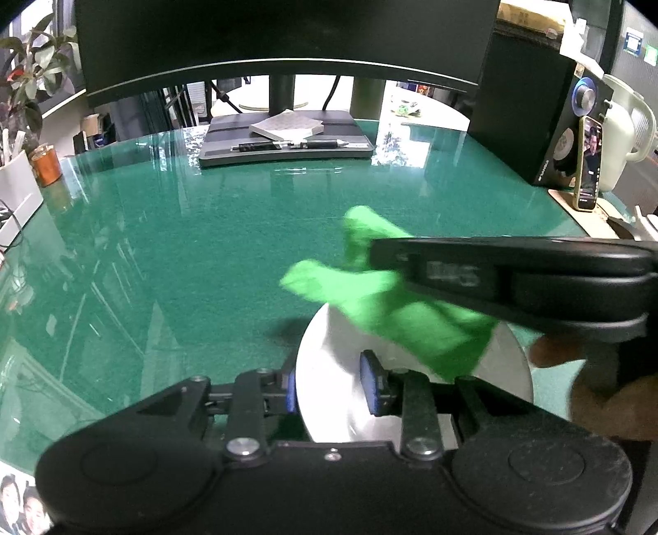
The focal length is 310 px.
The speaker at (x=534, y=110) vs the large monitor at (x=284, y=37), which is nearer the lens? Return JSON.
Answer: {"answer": "large monitor"}
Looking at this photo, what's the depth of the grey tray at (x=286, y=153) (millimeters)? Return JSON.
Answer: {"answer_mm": 336}
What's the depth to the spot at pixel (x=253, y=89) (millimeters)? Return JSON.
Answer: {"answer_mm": 784}
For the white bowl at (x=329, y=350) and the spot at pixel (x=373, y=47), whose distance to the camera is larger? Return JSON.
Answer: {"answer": "spot at pixel (x=373, y=47)"}
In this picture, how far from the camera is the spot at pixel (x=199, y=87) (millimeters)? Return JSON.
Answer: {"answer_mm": 2289}
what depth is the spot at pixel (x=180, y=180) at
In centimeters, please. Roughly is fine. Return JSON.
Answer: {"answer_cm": 30}
